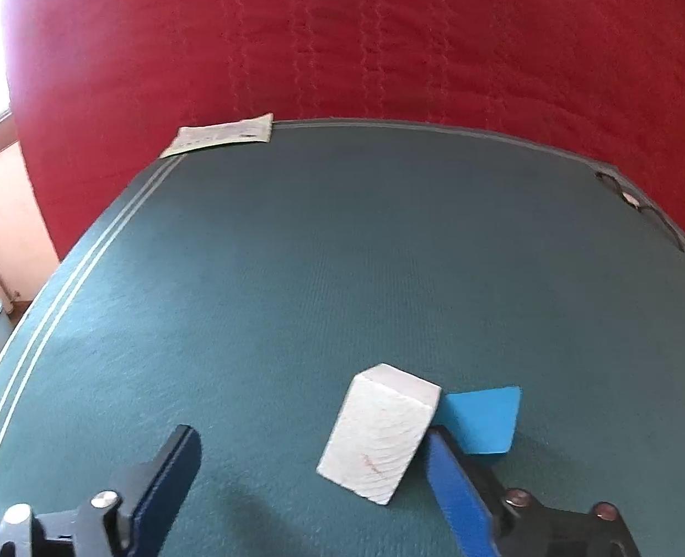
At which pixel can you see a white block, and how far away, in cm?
(381, 433), 10.5 cm

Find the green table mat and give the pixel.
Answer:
(256, 291)

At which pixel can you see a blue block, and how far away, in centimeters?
(480, 418), 10.7 centimeters

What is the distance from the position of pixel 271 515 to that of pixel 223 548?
0.073 ft

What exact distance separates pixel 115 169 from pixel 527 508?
70.5 centimetres

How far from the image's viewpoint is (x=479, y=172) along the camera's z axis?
1.105 feet

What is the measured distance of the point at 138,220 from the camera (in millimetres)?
262

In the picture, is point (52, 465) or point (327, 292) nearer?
point (52, 465)

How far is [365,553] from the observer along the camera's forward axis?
0.288ft

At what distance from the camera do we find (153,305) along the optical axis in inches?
7.07

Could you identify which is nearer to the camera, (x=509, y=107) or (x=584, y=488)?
(x=584, y=488)

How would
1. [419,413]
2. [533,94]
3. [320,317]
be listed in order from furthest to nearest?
[533,94] > [320,317] > [419,413]

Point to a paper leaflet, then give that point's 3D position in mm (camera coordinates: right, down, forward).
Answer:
(223, 134), at (-156, -203, 418)

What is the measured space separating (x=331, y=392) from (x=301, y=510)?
53 millimetres

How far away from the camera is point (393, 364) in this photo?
152 millimetres

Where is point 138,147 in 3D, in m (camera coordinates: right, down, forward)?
(-0.350, -0.249, 0.496)

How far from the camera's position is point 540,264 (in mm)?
219

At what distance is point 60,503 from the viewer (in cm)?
8.5

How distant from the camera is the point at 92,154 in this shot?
49.2cm

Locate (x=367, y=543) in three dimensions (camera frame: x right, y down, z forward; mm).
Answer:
(11, 90, 91)

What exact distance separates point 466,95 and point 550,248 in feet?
1.154
